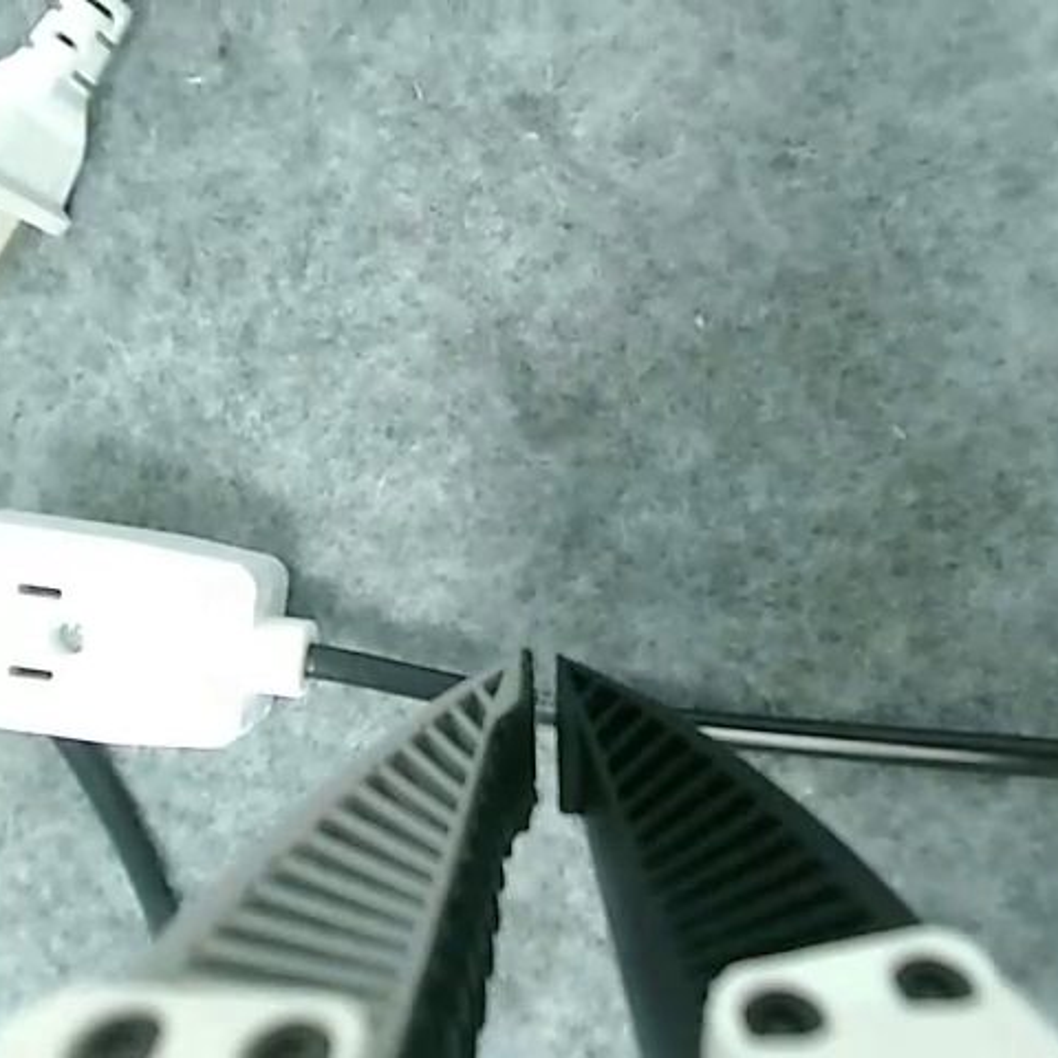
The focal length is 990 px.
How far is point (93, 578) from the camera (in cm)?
14.1
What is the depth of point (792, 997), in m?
0.073
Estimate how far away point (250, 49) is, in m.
0.158
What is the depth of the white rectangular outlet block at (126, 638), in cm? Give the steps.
Physical span ≈ 3.1 cm
Endpoints: (113, 743), (141, 529)
Span in the image = sqrt((141 - 113)^2 + (743 - 529)^2) = 216 px
Depth = focal length * physical span / span in the image = 990 * 3.1 / 216 = 14.2 cm
